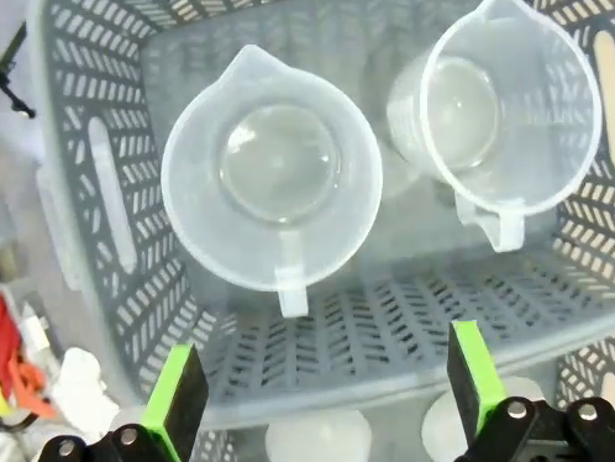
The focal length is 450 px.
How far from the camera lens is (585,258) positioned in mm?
267

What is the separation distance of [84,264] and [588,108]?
25.3 centimetres

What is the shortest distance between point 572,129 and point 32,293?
144.5 centimetres

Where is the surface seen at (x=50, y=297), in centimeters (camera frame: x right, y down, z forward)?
(-80.8, 21.4, 124.5)

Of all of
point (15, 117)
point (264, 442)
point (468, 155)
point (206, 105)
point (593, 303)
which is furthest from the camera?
point (15, 117)

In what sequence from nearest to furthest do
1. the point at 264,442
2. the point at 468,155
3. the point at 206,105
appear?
1. the point at 206,105
2. the point at 468,155
3. the point at 264,442

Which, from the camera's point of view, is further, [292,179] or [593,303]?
[292,179]

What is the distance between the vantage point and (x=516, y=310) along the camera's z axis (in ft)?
0.762

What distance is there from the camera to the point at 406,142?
247 millimetres

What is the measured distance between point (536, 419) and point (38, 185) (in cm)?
139.0

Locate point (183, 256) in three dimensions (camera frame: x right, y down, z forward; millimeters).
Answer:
(-89, 18, 312)

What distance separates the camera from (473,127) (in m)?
0.291

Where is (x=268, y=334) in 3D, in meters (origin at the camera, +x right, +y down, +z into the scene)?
(-0.024, 0.064, 0.274)

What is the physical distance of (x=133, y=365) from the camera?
21.0 cm

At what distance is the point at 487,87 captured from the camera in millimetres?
284

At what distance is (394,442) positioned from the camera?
351 millimetres

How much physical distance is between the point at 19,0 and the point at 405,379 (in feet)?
5.016

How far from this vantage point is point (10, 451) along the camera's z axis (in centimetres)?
129.9

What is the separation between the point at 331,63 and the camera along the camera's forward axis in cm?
28.6

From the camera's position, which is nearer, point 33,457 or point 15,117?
point 15,117

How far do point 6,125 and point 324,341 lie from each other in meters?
1.340

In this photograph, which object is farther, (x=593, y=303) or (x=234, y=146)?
(x=234, y=146)

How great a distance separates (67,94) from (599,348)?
371 mm
